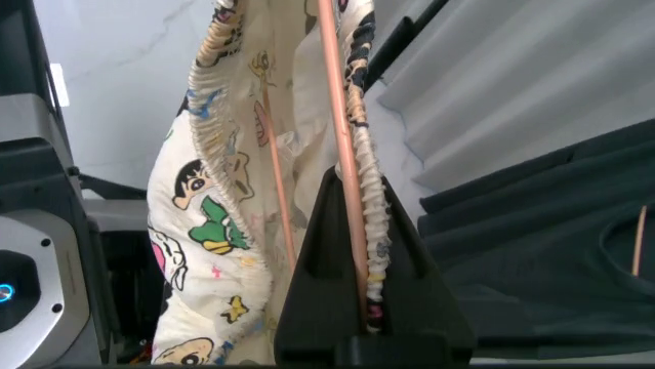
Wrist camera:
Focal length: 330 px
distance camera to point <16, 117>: 30.8 cm
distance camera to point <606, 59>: 88.3 cm
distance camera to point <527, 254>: 50.4 cm
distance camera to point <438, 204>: 88.3 cm
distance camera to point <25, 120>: 31.0 cm
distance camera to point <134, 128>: 106.8 cm
